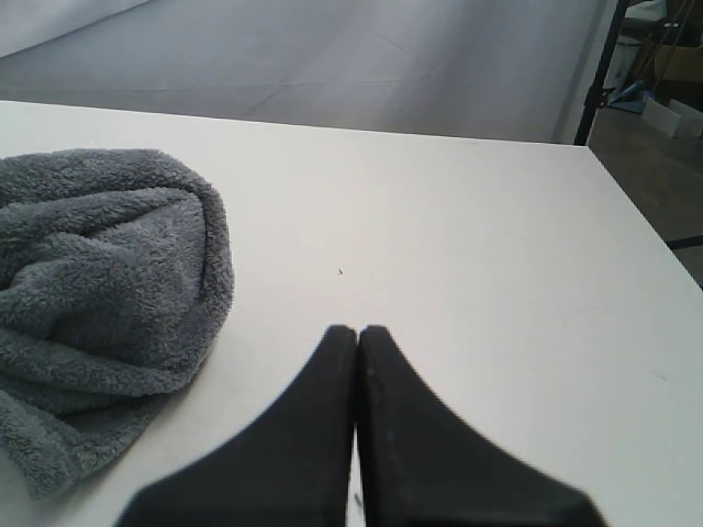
The towel seen at (x=99, y=286) — depth? Tell me briefly. Answer "skip" if you can't see it.
Approximately 24.5 cm.
